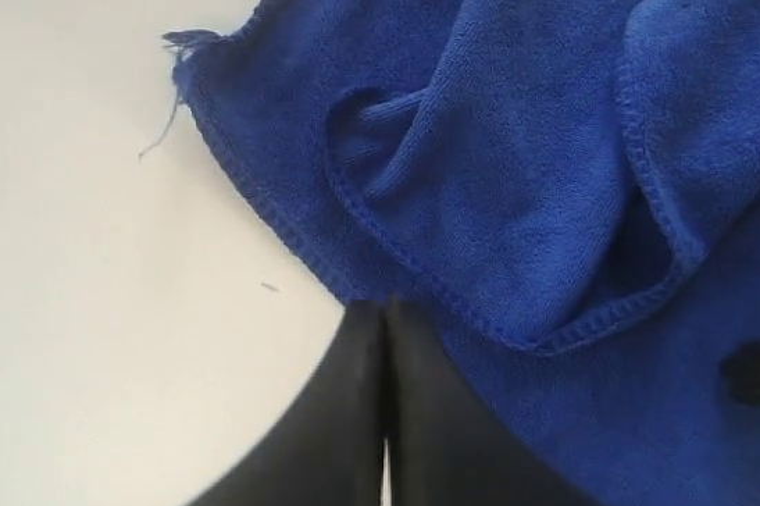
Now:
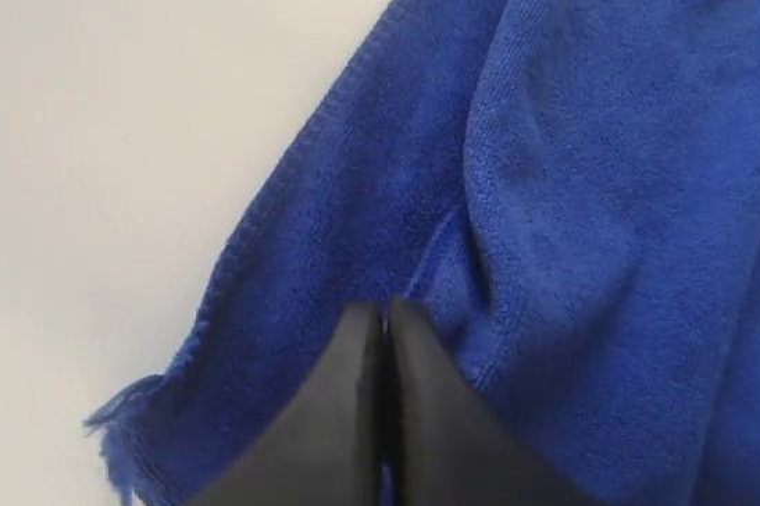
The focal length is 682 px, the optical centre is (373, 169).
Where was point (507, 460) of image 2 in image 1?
on the gripper
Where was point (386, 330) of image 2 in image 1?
on the gripper
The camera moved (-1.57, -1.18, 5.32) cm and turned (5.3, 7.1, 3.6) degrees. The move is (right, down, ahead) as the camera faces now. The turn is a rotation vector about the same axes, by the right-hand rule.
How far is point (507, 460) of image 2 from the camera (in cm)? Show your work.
Match in image 1: it moves with the camera, so can't triangulate
Depth by eye ≈ 7.1 cm
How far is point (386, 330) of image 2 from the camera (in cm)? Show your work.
Match in image 1: it moves with the camera, so can't triangulate
Depth by eye ≈ 10.4 cm
